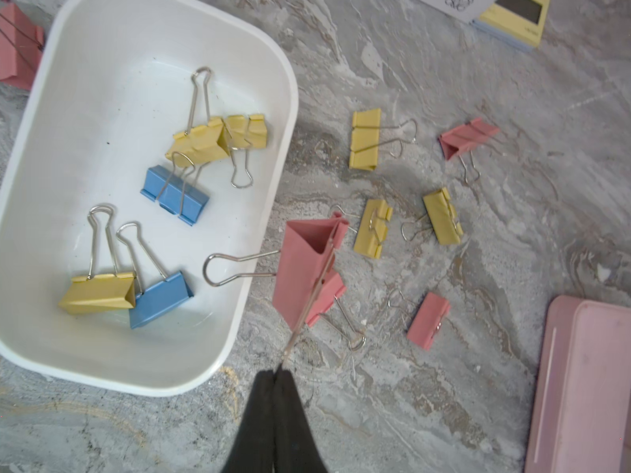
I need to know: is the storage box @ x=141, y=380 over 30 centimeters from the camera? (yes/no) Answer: no
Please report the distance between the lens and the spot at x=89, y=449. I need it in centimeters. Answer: Its depth is about 20.2 centimeters.
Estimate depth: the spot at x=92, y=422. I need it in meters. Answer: 0.203 meters or so.
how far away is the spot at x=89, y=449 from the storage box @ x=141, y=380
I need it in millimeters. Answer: Straight line: 121 millimeters.
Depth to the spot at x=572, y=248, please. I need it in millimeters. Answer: Roughly 361 millimeters.
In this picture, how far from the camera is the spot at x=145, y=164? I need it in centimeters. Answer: Approximately 21.1 centimeters.
